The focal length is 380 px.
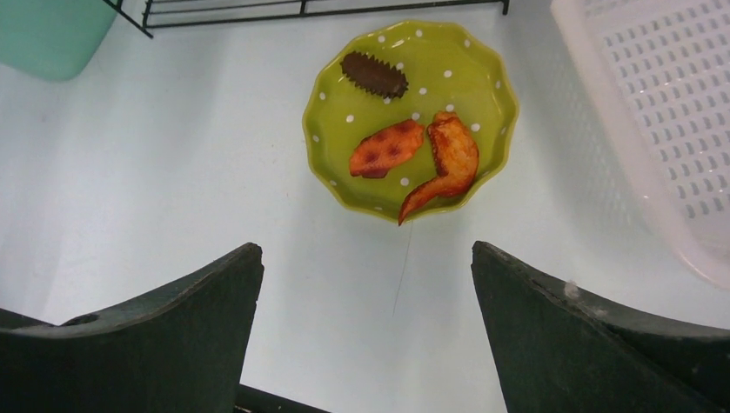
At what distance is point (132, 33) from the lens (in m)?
0.48

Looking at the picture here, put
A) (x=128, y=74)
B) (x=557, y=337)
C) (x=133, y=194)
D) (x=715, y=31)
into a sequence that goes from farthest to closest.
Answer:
(x=128, y=74) > (x=133, y=194) > (x=715, y=31) > (x=557, y=337)

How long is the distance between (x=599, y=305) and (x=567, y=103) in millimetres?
293

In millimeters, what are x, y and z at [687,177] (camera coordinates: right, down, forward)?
(252, -22, 287)

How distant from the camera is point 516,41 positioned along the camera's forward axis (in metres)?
0.35

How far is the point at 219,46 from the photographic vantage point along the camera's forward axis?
1.439ft

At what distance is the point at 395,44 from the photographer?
36.5cm

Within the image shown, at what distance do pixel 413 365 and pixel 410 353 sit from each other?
1.0cm

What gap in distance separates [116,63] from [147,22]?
0.07 metres

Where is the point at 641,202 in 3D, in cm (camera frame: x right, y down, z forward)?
(15.3, -0.2, 20.4)

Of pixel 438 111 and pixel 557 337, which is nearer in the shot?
pixel 557 337

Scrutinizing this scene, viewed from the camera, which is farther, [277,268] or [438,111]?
[277,268]

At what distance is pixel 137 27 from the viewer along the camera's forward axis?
464mm

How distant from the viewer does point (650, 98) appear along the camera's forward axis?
0.31 metres

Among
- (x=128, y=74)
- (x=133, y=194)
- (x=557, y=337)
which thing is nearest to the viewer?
(x=557, y=337)

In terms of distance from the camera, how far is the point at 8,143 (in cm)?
49.8

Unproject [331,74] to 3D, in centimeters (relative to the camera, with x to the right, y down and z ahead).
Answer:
(-3.3, -13.1, 37.1)

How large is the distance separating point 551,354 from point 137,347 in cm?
8.7

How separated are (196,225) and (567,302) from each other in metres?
0.39

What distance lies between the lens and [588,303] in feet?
0.28

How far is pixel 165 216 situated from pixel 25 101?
0.30 metres

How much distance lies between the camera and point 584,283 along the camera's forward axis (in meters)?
0.29

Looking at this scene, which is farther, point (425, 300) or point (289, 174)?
point (289, 174)
